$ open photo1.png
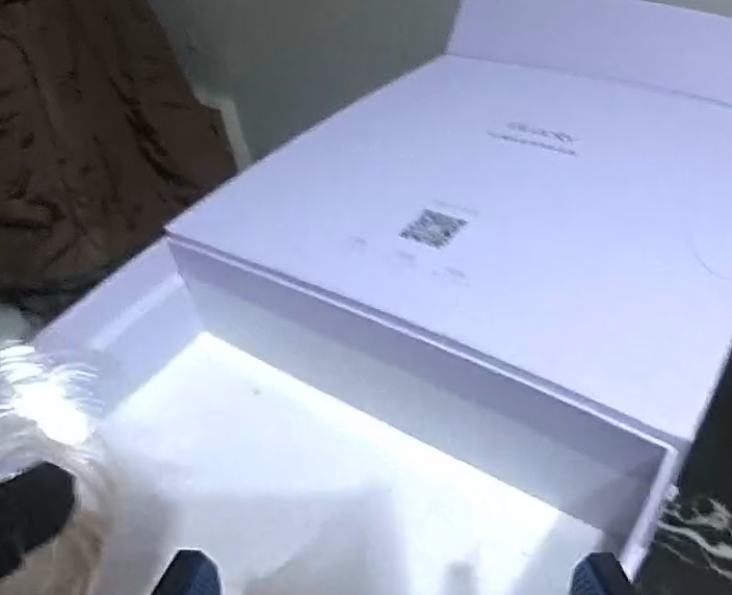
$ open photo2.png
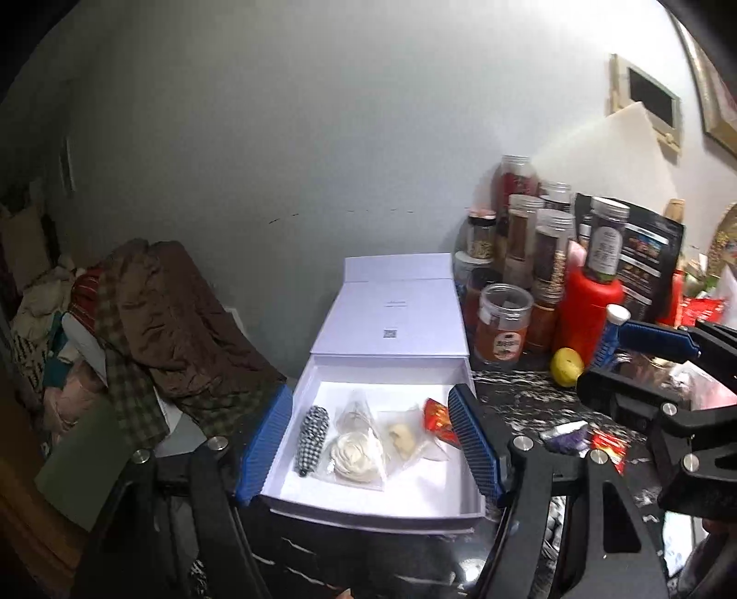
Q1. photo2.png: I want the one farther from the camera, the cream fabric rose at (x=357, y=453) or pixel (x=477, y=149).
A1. Pixel (x=477, y=149)

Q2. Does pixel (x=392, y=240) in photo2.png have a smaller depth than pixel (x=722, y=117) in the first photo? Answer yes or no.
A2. No

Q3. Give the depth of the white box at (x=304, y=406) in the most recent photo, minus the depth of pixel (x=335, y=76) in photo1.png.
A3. -10.5 inches

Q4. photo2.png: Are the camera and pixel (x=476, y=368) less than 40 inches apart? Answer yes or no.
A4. Yes

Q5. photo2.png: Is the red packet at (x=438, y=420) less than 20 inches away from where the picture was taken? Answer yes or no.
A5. Yes

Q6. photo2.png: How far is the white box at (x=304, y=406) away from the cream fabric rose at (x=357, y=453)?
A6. About 4.1 inches

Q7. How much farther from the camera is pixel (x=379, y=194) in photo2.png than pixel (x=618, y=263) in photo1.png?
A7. 13.8 inches

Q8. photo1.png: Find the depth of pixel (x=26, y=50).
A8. About 23.9 inches

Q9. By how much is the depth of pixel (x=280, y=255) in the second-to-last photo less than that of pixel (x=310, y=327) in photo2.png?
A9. 22.2 inches

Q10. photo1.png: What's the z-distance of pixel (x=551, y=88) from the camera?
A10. About 12.7 inches

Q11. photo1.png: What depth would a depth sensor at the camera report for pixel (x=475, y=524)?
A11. About 7.9 inches

